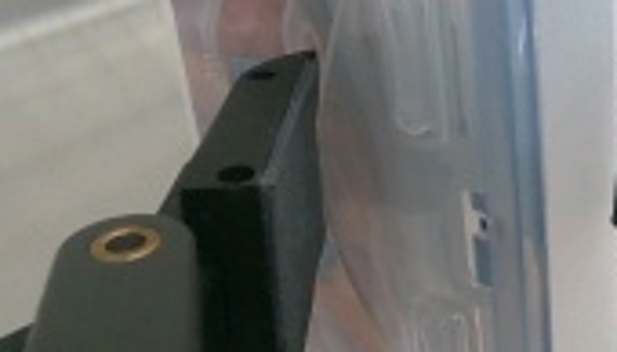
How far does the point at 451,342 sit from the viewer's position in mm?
135

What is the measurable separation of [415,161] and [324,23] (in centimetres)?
2.8

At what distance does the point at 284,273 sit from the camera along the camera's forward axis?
8.9 centimetres

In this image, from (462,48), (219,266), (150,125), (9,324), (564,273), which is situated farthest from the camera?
(150,125)

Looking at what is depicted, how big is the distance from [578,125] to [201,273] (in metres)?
0.077

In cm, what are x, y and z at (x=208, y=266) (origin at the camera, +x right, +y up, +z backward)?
(-1.0, -0.9, -8.5)

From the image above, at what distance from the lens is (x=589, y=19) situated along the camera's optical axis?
13.1cm

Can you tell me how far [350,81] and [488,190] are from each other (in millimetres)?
29

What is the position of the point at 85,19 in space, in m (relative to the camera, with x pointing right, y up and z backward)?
(-0.118, 0.085, -0.441)

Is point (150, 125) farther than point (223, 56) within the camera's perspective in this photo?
Yes

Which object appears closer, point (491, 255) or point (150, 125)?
point (491, 255)

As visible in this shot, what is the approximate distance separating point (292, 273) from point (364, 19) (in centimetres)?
4.4

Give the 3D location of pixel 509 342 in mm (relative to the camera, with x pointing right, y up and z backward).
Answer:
(33, -27, -127)

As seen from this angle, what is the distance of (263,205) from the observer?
83 mm

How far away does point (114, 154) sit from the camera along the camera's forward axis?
0.396 m

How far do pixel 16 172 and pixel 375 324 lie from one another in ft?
0.864

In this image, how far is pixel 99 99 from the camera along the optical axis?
1.355ft

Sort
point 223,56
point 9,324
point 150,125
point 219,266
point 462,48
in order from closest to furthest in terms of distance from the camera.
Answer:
point 219,266
point 462,48
point 223,56
point 9,324
point 150,125

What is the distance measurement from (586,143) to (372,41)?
0.147ft

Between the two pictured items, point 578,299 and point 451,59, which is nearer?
point 451,59

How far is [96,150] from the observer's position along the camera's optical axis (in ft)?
1.291

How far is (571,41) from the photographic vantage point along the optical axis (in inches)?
4.93

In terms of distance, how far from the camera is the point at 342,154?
13.8 centimetres
